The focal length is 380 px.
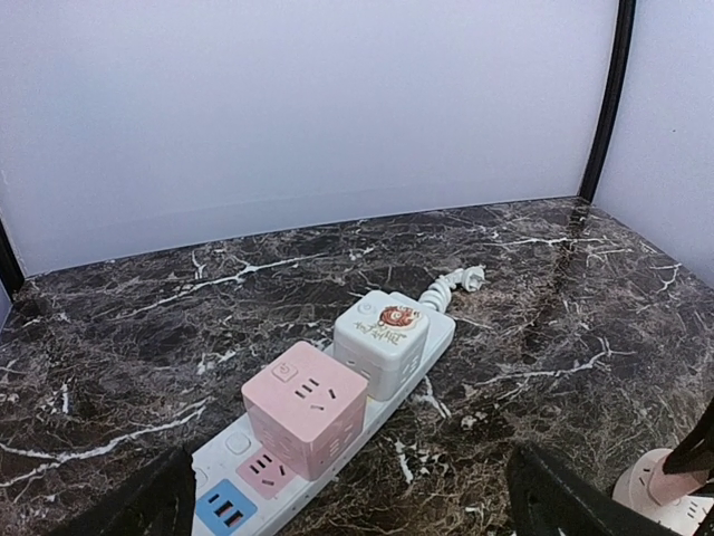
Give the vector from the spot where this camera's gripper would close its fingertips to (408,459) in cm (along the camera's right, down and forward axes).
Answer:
(4.6, 9.6, 18.3)

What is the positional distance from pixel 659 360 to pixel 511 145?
0.47 metres

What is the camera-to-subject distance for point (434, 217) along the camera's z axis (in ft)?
2.05

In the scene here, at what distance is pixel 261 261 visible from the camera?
0.49 metres

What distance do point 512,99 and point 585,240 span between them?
0.29 metres

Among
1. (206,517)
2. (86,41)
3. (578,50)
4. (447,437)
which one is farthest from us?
(578,50)

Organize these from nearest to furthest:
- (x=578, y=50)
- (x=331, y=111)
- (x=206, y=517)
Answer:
1. (x=206, y=517)
2. (x=331, y=111)
3. (x=578, y=50)

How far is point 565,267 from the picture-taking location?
516 millimetres

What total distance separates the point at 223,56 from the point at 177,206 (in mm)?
221

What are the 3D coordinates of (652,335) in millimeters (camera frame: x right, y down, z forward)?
(403, 87, 390)

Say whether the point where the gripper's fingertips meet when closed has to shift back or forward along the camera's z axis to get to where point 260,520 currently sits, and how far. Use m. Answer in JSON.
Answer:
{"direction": "forward", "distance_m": 0.110}

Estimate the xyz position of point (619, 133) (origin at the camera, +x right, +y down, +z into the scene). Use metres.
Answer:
(0.636, -0.318, 0.698)

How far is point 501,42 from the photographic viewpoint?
1.771 feet

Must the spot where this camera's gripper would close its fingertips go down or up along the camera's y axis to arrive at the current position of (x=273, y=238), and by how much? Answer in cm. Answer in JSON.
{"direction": "up", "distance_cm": 9.9}

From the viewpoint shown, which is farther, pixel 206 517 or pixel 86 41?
pixel 86 41

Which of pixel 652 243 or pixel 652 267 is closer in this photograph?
pixel 652 267

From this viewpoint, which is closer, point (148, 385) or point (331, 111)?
point (148, 385)

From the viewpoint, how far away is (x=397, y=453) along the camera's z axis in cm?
28.0

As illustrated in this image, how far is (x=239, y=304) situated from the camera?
0.42 meters

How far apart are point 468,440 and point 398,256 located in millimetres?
284

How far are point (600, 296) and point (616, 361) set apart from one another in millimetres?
131

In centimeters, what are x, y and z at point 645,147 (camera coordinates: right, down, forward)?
(66.1, -27.0, 64.1)

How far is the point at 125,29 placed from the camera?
357mm

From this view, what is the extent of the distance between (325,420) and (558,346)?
30.3 centimetres

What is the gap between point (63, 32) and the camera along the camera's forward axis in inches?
12.73

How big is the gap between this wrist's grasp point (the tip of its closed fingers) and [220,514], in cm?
17.3

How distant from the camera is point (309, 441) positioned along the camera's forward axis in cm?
19.6
